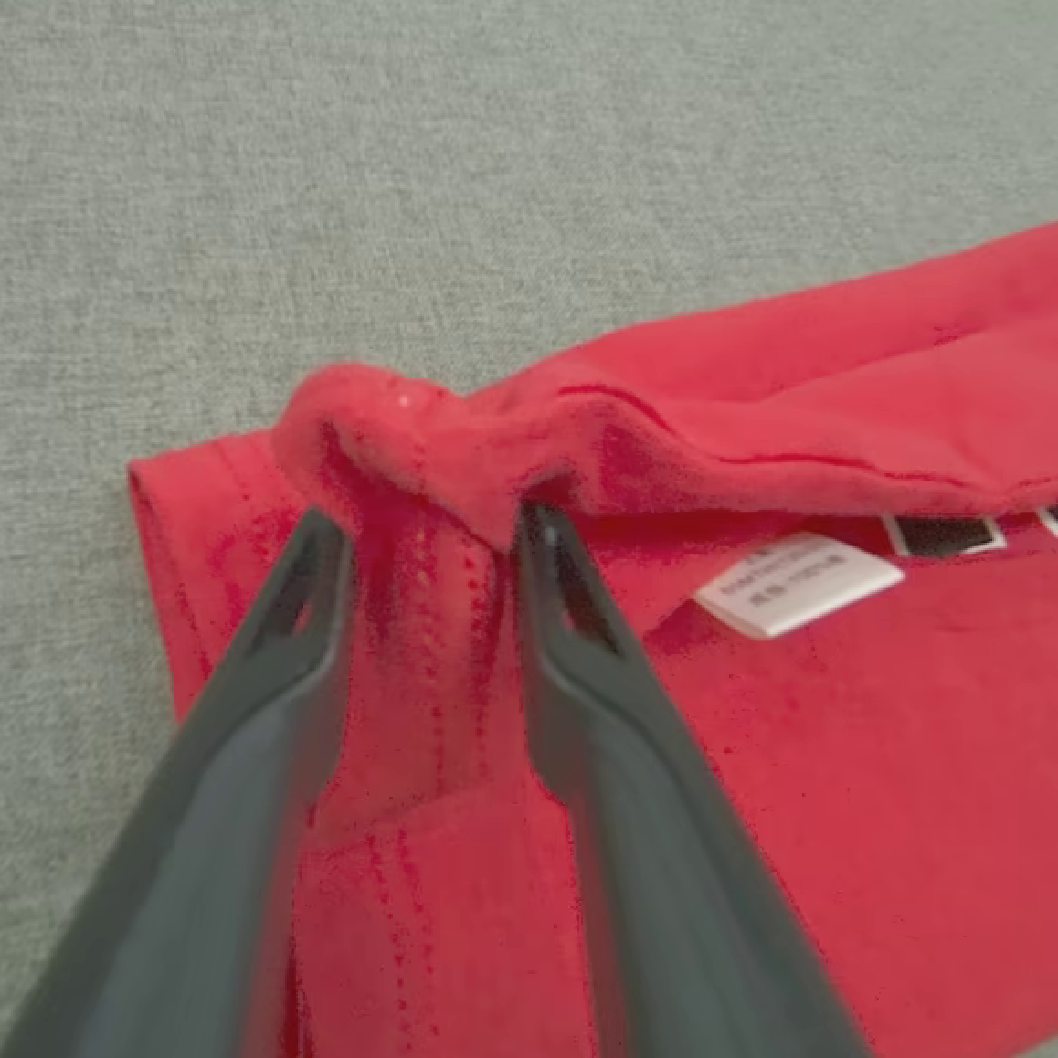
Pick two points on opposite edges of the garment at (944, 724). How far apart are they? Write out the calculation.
Physical span ≈ 13.8 cm
Opposite edges: (811, 291), (1041, 1038)
Span in pixels = √((1041 - 811)² + (1038 - 291)²) = 782 px
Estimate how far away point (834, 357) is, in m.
0.169
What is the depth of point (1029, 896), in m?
0.153
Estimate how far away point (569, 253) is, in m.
0.189
